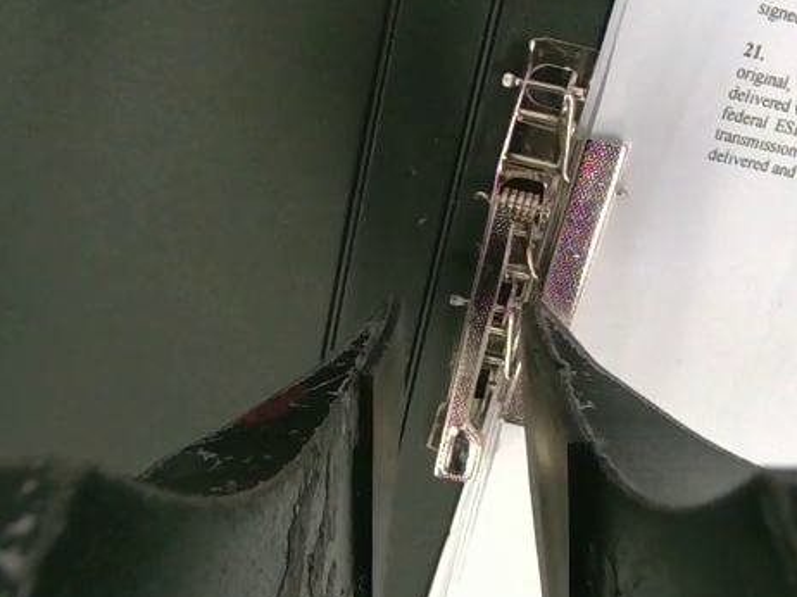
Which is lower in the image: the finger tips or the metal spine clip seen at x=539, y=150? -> The finger tips
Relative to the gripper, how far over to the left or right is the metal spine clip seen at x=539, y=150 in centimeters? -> Right by 1.6 cm
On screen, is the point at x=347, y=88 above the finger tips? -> Yes
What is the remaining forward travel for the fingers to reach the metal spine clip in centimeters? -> 3.0 cm
